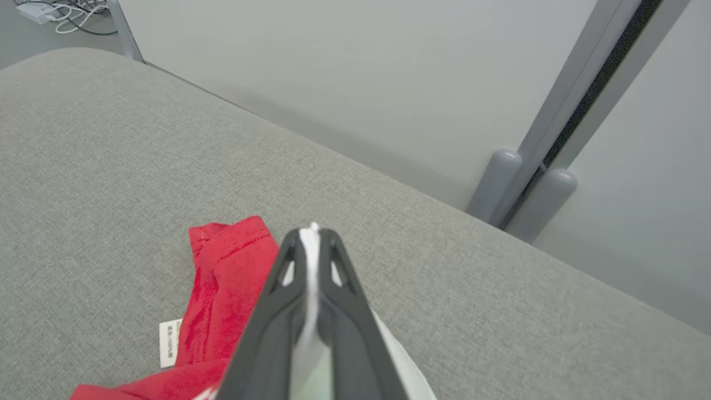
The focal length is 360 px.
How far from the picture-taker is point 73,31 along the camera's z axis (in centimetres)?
134.4

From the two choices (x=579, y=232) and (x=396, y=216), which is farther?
(x=579, y=232)

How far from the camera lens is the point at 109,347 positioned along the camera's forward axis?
7.46 inches

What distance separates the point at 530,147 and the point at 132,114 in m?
0.483

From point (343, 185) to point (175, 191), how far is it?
0.140m

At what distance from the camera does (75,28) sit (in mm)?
1370

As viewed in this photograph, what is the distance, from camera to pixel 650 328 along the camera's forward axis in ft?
0.804

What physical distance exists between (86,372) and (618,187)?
1.877 feet

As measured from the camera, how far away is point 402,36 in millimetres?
494

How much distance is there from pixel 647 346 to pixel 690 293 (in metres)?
0.375

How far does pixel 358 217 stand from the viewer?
28.1 cm

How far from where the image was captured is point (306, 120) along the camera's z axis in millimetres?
714

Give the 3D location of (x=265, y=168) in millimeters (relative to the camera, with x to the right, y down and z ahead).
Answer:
(-79, -28, 310)

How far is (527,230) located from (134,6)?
978mm

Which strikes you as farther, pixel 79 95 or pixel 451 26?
pixel 451 26

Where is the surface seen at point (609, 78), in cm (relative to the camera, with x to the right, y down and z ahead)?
(27.4, -13.2, 41.5)

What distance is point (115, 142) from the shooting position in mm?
316

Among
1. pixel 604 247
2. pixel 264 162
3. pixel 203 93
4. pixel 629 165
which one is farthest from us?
pixel 604 247

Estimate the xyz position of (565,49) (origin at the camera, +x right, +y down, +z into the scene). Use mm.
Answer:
(223, -160, 407)

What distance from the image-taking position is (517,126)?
0.488 metres

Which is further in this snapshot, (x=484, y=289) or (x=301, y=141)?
(x=301, y=141)

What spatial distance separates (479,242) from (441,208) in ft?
0.135

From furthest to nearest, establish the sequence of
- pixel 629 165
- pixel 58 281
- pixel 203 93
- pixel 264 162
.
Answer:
1. pixel 629 165
2. pixel 203 93
3. pixel 264 162
4. pixel 58 281
